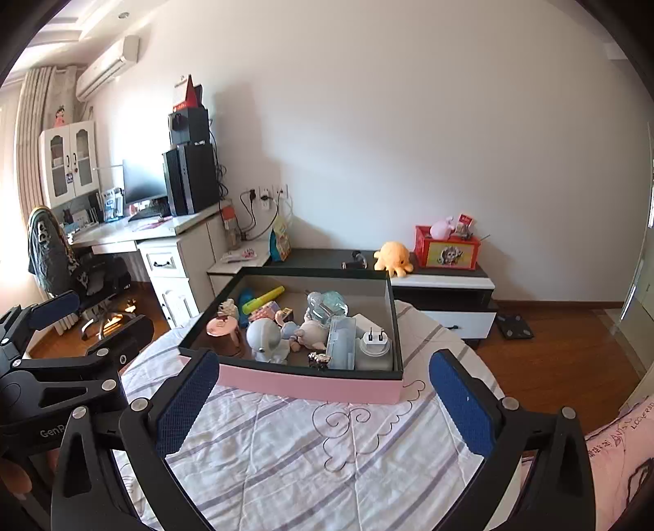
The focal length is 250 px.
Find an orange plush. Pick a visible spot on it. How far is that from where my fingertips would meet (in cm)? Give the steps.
Where the fingertips would meet: at (324, 348), depth: about 12.9 cm
Orange plush: at (391, 257), depth: about 114.1 cm
Forward = object depth - fingertip depth = 114.1 - 12.9 = 101.2 cm
Right of the fingertips: about 32.1 cm
Down from the fingertips: about -14.1 cm
Total distance = sqrt(forward^2 + right^2 + down^2) = sqrt(101.2^2 + 32.1^2 + (-14.1)^2) = 107.1 cm
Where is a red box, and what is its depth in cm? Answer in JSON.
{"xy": [455, 253], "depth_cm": 115.6}
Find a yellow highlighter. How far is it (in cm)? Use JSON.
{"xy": [273, 293], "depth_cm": 44.4}
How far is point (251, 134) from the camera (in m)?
1.219
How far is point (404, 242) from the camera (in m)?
1.392
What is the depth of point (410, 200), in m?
1.279
